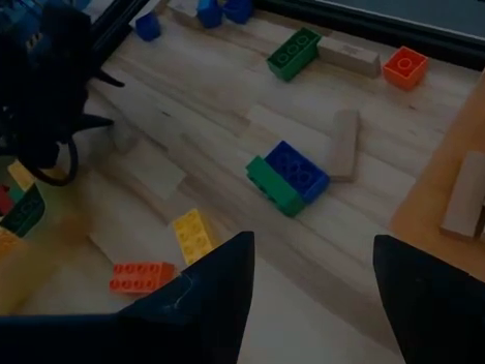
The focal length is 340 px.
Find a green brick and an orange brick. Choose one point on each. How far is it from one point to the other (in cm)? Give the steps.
Green brick: pixel (296, 53), depth: about 39.7 cm
Orange brick: pixel (405, 66), depth: about 35.0 cm
Gap across the image: about 11.8 cm
Depth gap = 39.7 - 35.0 = 4.7 cm
Total distance = sqrt(gap across the image^2 + depth gap^2) = sqrt(11.8^2 + 4.7^2) = 12.7 cm
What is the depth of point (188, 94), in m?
0.46
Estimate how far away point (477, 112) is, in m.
0.31
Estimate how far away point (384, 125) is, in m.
0.34
